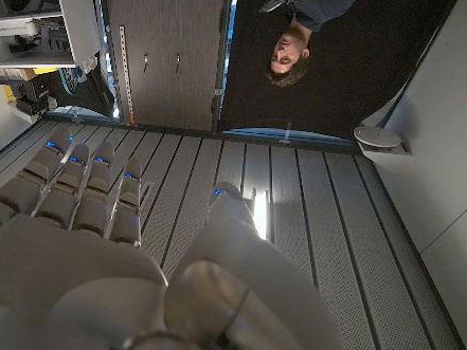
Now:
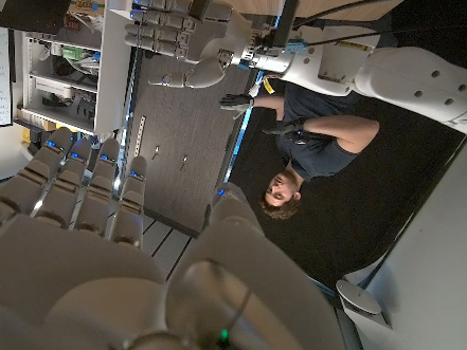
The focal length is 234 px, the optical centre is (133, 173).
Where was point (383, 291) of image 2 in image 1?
[403, 122]
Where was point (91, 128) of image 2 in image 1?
[71, 60]
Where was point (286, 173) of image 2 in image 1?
[291, 32]
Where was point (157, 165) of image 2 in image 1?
[150, 77]
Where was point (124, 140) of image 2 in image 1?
[109, 61]
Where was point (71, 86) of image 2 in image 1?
[32, 18]
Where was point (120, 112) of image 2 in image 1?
[95, 31]
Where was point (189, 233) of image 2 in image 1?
[199, 134]
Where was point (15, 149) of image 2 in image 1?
[5, 111]
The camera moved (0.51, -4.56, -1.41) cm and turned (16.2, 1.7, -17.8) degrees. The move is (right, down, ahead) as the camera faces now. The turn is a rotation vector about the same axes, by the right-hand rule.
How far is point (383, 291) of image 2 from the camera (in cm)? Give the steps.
Match in image 1: (403, 122)
Lens distortion: small, but non-square pixels can throw off triangulation
Depth by eye ≈ 152.2 cm
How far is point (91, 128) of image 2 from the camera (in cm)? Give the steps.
Match in image 1: (71, 60)
Lens distortion: small, but non-square pixels can throw off triangulation
Depth by eye ≈ 204.4 cm
